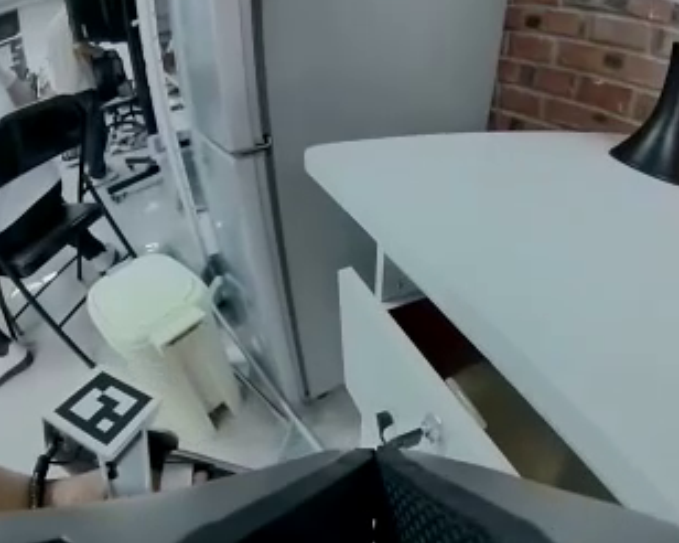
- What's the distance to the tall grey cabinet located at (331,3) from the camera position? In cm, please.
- 38.3 cm
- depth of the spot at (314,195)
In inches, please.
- 21.2 in
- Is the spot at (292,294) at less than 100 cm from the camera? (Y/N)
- Y
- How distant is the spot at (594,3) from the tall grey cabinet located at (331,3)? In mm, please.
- 476 mm
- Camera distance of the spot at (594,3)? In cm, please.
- 40.2 cm
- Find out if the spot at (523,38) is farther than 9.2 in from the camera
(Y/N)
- Y
